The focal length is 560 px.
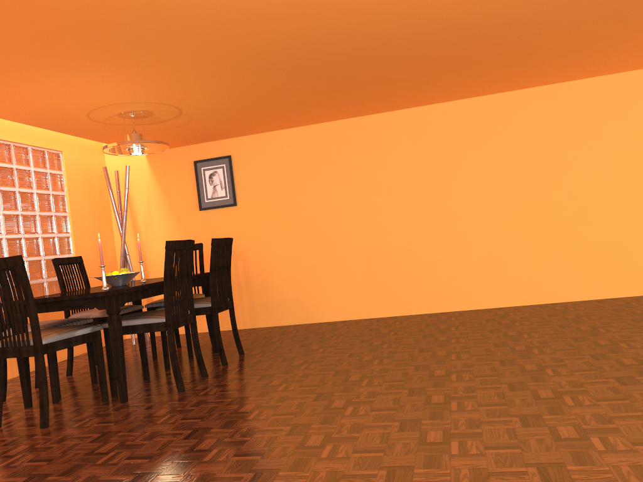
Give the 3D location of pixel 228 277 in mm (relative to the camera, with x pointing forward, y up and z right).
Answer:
(3754, -243, -629)

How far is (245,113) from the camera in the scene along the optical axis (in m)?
4.16

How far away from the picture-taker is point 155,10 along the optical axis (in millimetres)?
2265

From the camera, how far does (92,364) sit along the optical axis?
3392 mm

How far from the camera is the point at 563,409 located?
1997 mm

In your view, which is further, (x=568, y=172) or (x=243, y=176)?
(x=243, y=176)

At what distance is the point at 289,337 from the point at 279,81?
6.22ft

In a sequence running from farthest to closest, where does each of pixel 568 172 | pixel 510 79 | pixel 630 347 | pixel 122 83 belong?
1. pixel 568 172
2. pixel 510 79
3. pixel 122 83
4. pixel 630 347

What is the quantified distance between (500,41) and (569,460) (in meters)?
2.39

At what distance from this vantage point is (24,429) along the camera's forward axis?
2.57m

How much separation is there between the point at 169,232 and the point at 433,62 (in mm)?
2899

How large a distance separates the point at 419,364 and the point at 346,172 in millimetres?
2247

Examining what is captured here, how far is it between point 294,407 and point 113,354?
1040 millimetres

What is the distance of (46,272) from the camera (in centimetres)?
438

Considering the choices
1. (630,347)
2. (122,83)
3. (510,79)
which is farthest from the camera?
(510,79)

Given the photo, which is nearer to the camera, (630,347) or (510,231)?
(630,347)

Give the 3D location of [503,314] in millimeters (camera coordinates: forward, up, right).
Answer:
(4170, -548, 1366)

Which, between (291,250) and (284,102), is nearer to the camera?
(284,102)

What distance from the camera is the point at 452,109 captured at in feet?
14.9

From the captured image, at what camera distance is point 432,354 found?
3.10m

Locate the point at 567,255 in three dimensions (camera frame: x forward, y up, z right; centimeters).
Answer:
(438, -11, 193)

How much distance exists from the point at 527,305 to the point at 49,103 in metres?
3.72

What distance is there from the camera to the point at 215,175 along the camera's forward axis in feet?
16.5
